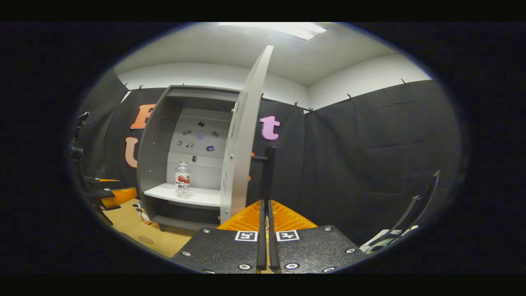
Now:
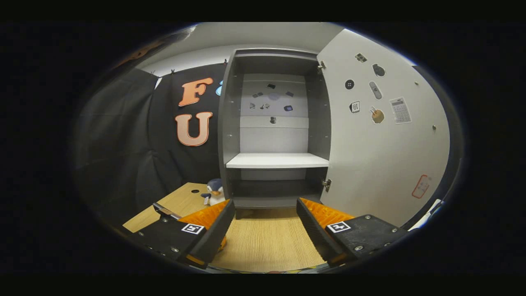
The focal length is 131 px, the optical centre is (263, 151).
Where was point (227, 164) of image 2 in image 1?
[145, 191]
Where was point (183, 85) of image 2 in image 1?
[140, 106]
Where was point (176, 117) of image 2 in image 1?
[127, 139]
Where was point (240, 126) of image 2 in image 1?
[167, 160]
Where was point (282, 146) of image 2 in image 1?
[200, 182]
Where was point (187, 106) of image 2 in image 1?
[136, 130]
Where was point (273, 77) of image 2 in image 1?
[208, 114]
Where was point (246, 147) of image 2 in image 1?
[170, 179]
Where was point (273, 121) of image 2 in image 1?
[194, 160]
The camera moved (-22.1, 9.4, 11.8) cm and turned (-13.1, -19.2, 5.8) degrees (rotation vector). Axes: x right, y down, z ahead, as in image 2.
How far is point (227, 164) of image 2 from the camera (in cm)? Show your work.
In image 1: (145, 191)
Lens distortion: too large to triangulate
Depth ≈ 43.4 cm
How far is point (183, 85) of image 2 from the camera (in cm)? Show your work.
In image 1: (140, 106)
Lens distortion: too large to triangulate
Depth ≈ 81.3 cm
